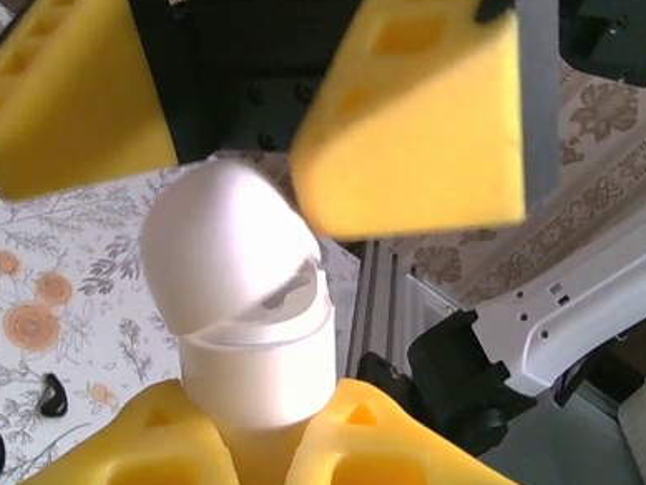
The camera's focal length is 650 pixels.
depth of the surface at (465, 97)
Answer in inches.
4

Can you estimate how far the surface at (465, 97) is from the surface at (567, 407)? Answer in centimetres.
84

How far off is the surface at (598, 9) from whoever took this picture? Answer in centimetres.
23

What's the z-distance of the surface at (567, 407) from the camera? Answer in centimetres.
86

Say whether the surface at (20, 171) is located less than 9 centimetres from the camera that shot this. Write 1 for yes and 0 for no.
0

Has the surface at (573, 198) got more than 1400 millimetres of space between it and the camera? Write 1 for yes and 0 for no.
0

